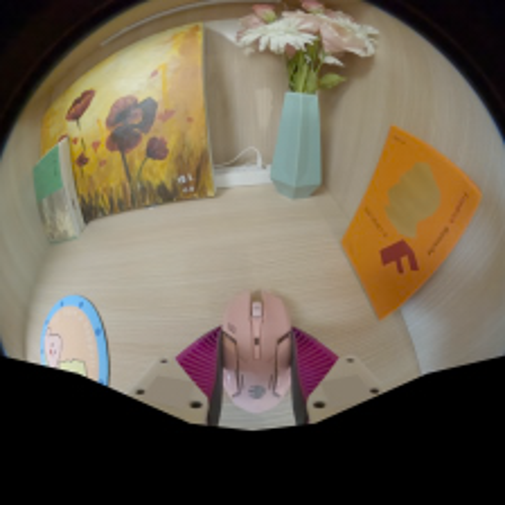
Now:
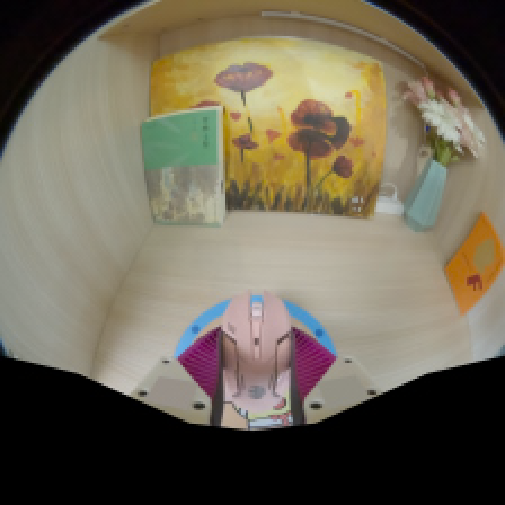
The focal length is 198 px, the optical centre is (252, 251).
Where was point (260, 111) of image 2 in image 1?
[87, 129]
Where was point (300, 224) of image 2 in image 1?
[129, 221]
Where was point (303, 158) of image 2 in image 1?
[119, 156]
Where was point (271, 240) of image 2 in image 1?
[99, 243]
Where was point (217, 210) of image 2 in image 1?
[72, 225]
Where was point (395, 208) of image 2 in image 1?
[259, 176]
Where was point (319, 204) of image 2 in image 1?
[145, 195]
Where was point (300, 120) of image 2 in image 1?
[112, 122]
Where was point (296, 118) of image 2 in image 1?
[109, 122]
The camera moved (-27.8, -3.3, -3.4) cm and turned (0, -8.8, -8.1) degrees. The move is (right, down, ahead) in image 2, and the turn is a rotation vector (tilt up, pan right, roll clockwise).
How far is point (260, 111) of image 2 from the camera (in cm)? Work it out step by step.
In image 1: (87, 129)
Lens distortion: too large to triangulate
Depth ≈ 29.9 cm
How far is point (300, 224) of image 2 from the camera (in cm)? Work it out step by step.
In image 1: (129, 221)
Lens distortion: too large to triangulate
Depth ≈ 39.6 cm
